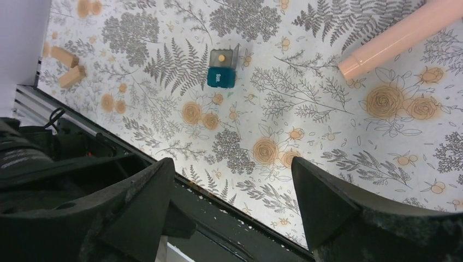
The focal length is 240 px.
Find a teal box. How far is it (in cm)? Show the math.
Position in the image: (220, 75)
Opposite edges: (207, 76), (234, 78)
Size in pixels = √((234 - 207)² + (78 - 76)²) = 27 px
True size ≈ 4.4 cm
Distance = focal length × true size / size in pixels = 240 × 4.4 / 27 = 39.1 cm
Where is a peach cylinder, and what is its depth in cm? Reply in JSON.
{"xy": [439, 13], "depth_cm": 24.6}
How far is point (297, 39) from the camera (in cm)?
33.5
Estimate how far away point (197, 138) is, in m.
0.41
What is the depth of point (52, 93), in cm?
57.8
